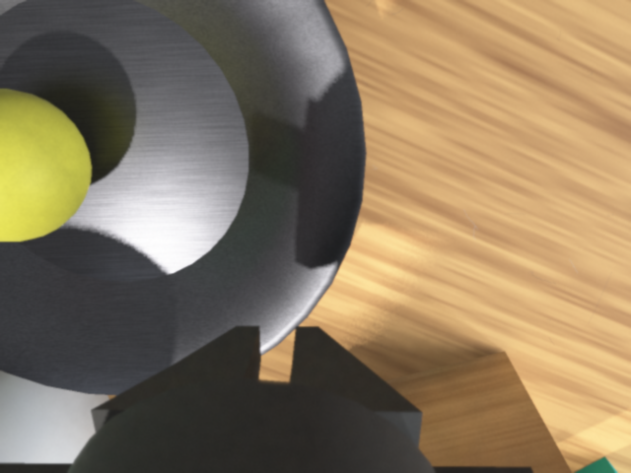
From where the picture was taken, the surface at (x=494, y=125) is about 16.7 cm away.
Judging by eye, the ball @ (x=38, y=167) is 13.4 cm from the camera.
The distance between the lens and the plate @ (x=180, y=180) is 17.2 cm.
